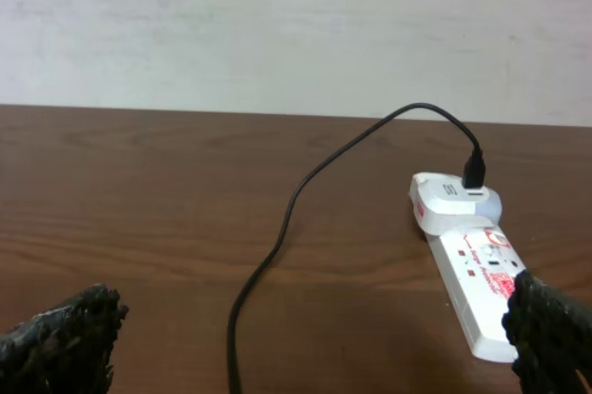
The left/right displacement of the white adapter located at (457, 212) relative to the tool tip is 12.9 centimeters right.
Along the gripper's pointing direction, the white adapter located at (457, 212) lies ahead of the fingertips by 21.5 centimeters.
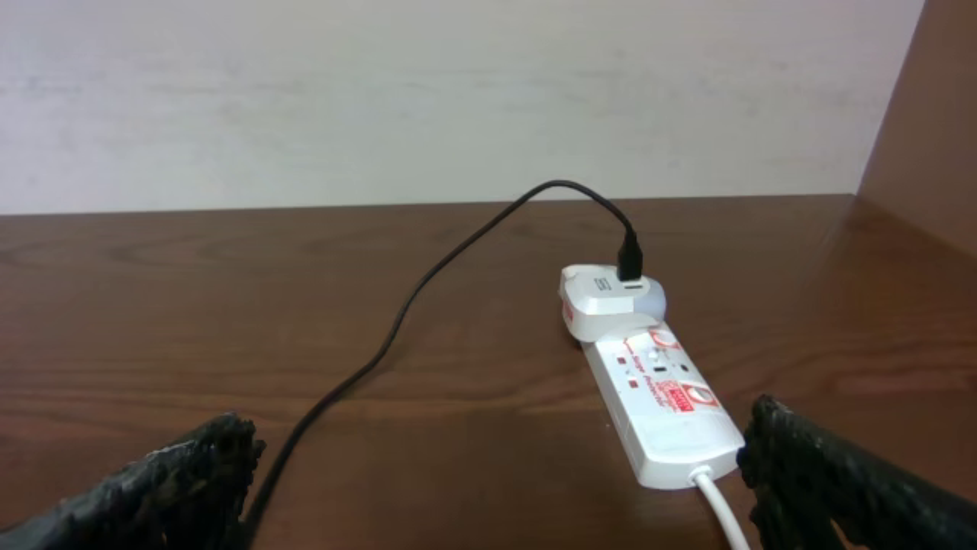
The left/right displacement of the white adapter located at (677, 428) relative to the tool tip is 10.9 centimeters right.
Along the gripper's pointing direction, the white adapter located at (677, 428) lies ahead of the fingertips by 14.9 centimeters.
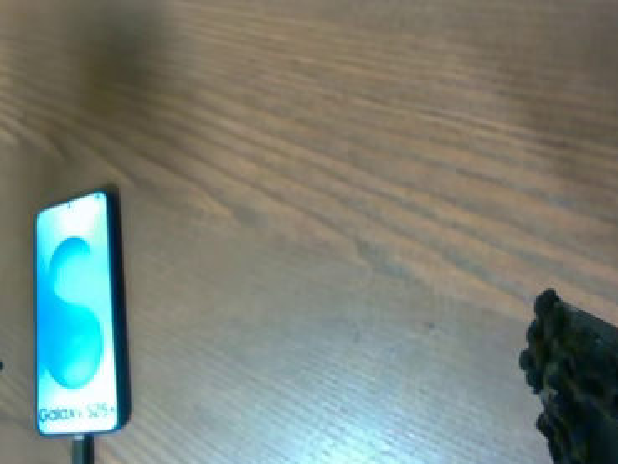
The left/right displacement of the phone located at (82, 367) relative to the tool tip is 10.2 centimeters left.
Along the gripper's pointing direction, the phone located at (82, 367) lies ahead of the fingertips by 19.6 centimeters.
